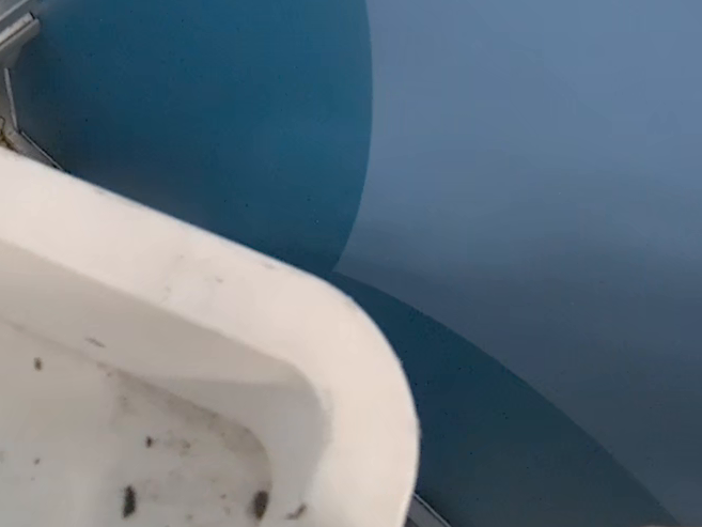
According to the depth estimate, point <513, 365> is 30.7 cm from the camera.
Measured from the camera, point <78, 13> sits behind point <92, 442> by 20.0 cm.
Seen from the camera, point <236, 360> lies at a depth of 11.5 cm.
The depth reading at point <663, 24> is 19.1 cm.
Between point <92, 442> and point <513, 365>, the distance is 20.9 cm.
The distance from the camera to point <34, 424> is 12.4 cm.
